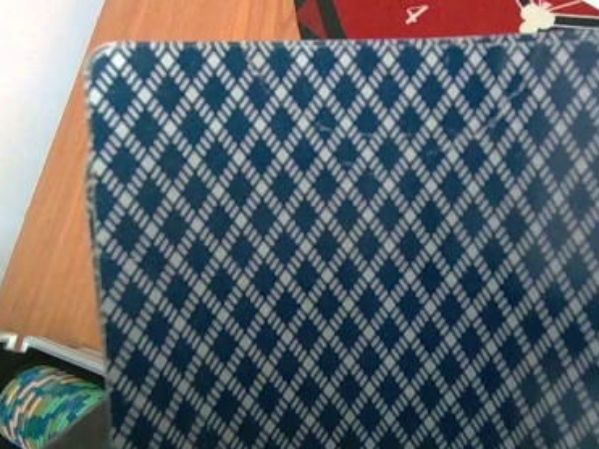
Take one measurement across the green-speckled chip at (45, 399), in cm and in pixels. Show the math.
Real size ≈ 4.7 cm
Edges: (1, 433), (75, 377)
Apparent size = √((75 - 1)² + (433 - 377)²) = 93 px
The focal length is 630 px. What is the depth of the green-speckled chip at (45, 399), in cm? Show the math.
Distance = focal length × real size / apparent size = 630 × 4.7 / 93 = 31.8 cm
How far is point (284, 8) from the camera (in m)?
0.363
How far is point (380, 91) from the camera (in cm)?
5.8
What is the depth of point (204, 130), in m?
0.058
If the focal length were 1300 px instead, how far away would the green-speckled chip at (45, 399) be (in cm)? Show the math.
Distance = focal length × real size / apparent size = 1300 × 4.7 / 93 = 65.7 cm
